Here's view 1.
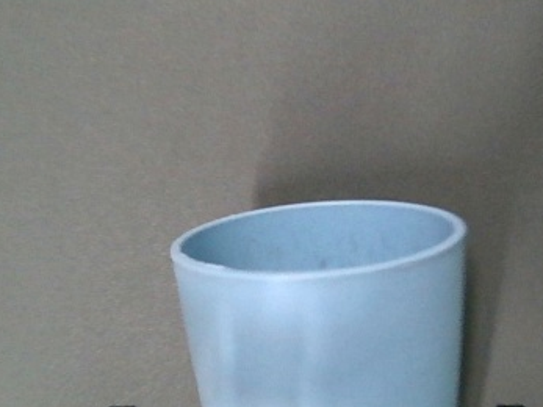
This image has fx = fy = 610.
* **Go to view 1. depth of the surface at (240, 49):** 19.9 cm
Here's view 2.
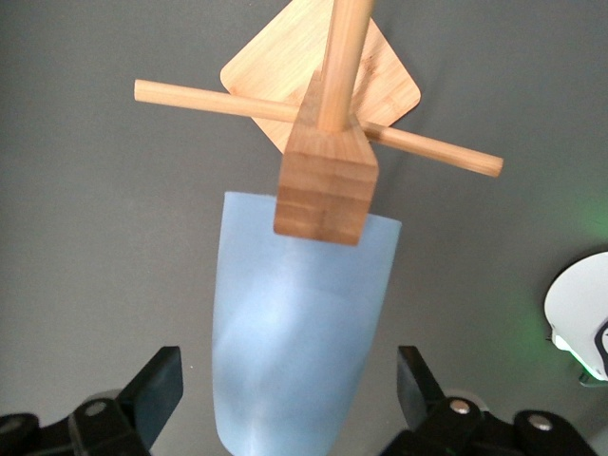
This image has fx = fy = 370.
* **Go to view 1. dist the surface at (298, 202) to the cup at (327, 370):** 7.0 cm
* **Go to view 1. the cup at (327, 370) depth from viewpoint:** 14.7 cm
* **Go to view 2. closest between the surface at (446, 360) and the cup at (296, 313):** the cup at (296, 313)
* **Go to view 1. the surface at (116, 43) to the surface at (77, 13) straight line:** 1.6 cm
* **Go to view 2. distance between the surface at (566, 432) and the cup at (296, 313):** 8.2 cm
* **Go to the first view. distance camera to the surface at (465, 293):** 19.7 cm
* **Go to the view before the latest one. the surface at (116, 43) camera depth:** 20.6 cm
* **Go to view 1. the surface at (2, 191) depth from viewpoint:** 21.9 cm
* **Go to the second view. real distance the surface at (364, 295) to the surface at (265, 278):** 3.8 cm
